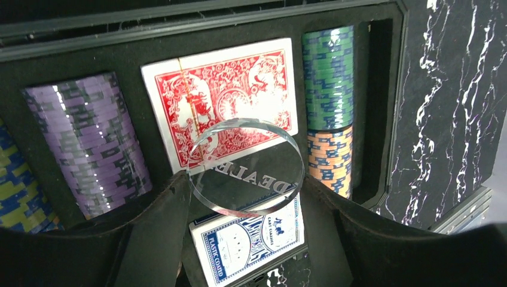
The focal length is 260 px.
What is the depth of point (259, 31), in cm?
15.5
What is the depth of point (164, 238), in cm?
9.8
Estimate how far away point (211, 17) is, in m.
0.139
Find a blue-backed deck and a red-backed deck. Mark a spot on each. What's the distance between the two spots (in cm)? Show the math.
Blue-backed deck: pixel (251, 239), depth ≈ 20.0 cm
Red-backed deck: pixel (220, 89), depth ≈ 14.8 cm
Gap across the image ≈ 10.6 cm
Depth gap = 20.0 - 14.8 = 5.2 cm
Straight-line distance = √(gap across the image² + depth gap²) = √(10.6² + 5.2²) = 11.8 cm
